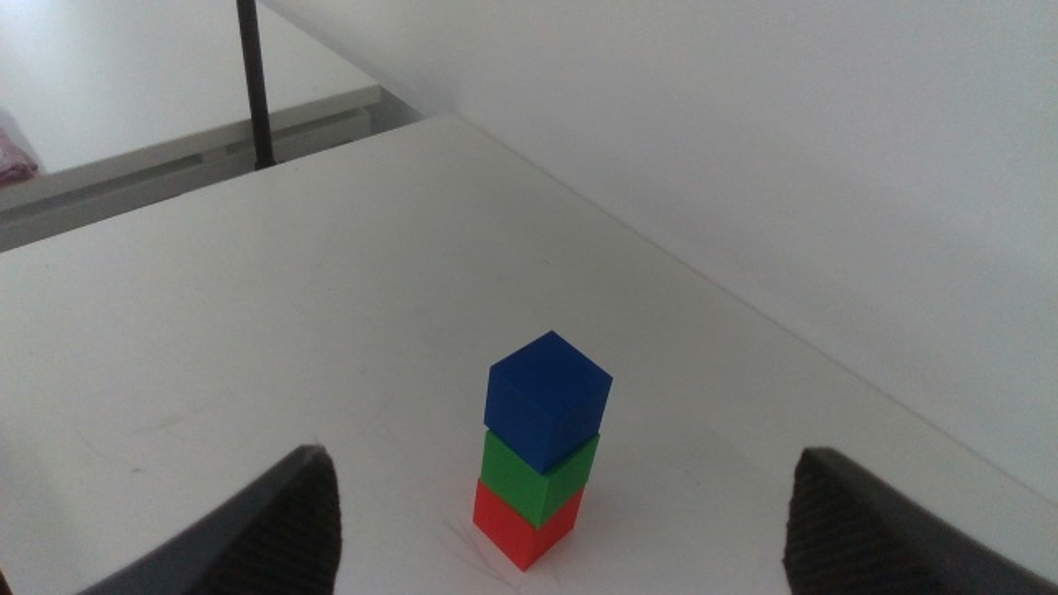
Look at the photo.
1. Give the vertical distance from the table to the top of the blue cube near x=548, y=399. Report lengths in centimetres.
16.1 cm
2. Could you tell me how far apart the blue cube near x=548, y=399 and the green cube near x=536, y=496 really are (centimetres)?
7.6 cm
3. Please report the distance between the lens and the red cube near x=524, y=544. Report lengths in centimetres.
47.8 cm
